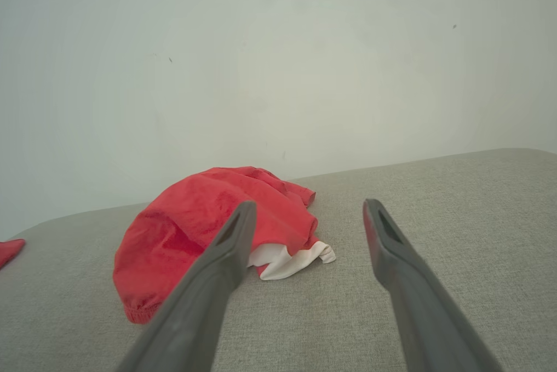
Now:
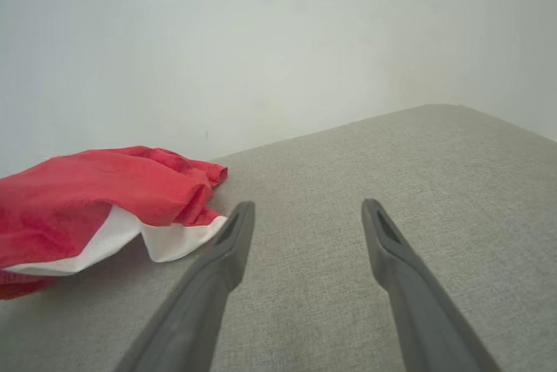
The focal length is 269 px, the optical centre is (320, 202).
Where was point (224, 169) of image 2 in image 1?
[313, 194]
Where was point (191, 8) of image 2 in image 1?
[292, 43]
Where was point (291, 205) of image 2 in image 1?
hidden
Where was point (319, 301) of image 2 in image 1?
hidden
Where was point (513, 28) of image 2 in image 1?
out of view
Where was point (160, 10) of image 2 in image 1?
[266, 44]
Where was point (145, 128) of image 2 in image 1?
[235, 144]
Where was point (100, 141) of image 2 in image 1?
[195, 152]
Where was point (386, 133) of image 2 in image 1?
[473, 175]
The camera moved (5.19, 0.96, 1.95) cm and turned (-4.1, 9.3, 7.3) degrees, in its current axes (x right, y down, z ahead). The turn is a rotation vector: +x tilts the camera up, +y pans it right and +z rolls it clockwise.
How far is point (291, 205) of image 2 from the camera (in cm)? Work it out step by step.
In image 1: hidden, so can't triangulate
Depth by eye ≈ 27.3 cm
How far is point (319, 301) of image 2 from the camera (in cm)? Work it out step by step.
In image 1: hidden, so can't triangulate
Depth by eye ≈ 18.6 cm
